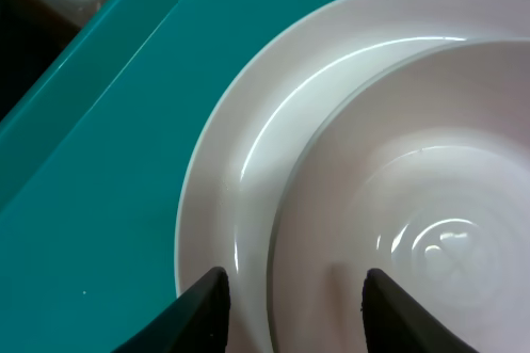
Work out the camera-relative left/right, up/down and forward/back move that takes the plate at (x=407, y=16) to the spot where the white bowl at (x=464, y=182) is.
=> 2.0 centimeters right, 6.3 centimeters down, 0.3 centimeters back
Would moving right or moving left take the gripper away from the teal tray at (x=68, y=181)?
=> right
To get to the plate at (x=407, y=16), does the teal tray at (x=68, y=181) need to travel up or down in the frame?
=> up
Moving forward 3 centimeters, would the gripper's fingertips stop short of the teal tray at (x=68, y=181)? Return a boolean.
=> true
